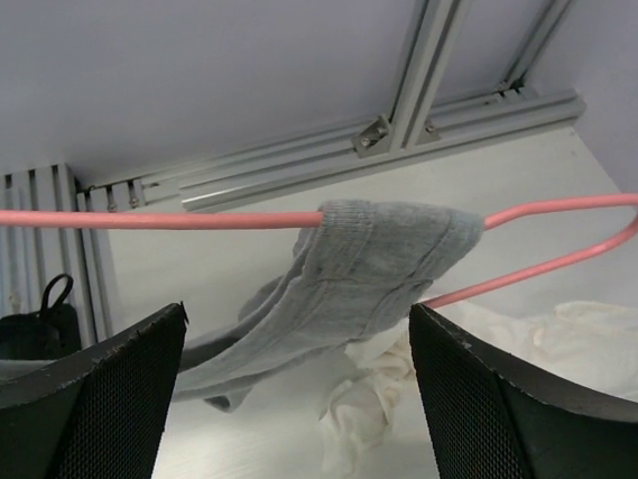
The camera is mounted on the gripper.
(1) how far pixel <271, 112> from pixel <21, 80>
Options: 588 millimetres | 1106 millimetres | 166 millimetres | 312 millimetres
Solution: 312 millimetres
(2) What's the z-distance of pixel <135, 369> from the camera?
Options: 434 millimetres | 102 millimetres | 165 millimetres | 268 millimetres
Solution: 102 millimetres
(3) distance from camera to pixel <386, 469>?
Options: 726 millimetres | 412 millimetres
Solution: 412 millimetres
